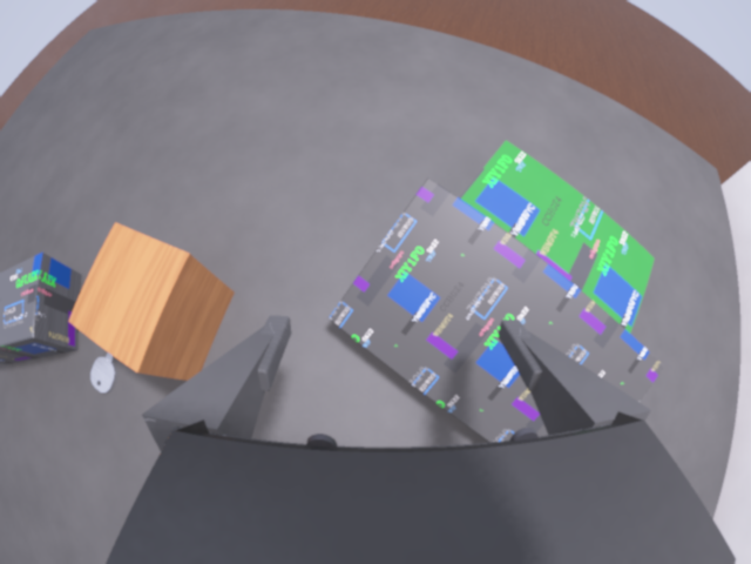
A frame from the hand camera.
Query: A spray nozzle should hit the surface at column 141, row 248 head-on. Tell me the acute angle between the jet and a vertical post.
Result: Approximately 0 deg
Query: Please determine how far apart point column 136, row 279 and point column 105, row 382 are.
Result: Approximately 95 mm
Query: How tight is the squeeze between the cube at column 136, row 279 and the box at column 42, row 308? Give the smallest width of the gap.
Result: Approximately 53 mm
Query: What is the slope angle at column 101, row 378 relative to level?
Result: Approximately 3 deg
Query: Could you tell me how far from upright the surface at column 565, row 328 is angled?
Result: Approximately 67 deg
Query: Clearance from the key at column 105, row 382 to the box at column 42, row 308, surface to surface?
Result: Approximately 23 mm
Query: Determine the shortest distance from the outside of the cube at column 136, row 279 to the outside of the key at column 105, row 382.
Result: Approximately 6 mm
